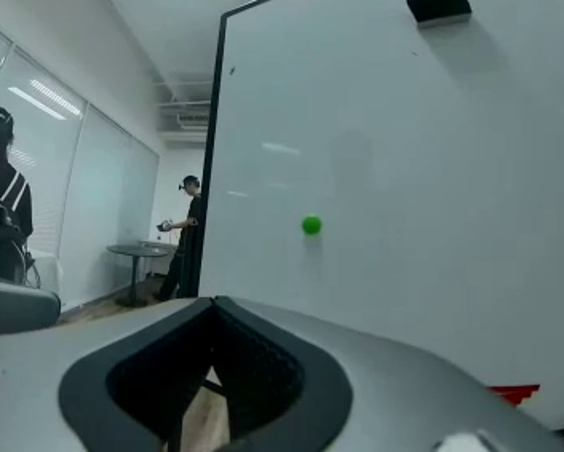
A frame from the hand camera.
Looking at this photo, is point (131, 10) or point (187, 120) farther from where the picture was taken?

point (187, 120)

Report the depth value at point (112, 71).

202 cm

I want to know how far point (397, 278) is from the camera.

36 cm

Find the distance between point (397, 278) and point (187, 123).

412 cm

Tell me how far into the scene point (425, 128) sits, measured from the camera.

35 cm

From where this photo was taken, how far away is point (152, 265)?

338 cm

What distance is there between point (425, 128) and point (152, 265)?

382 cm

